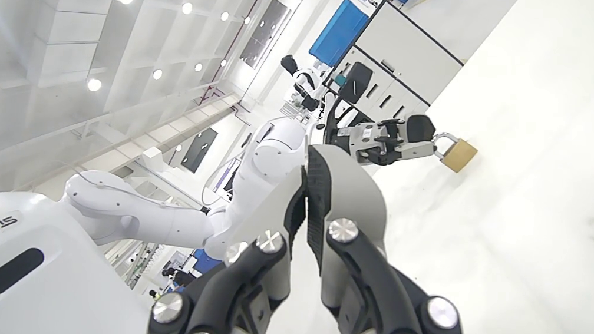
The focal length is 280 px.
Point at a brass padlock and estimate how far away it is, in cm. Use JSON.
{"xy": [458, 155], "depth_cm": 40.5}
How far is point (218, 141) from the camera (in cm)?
572.7
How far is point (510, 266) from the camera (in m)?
0.26
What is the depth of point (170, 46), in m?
4.54
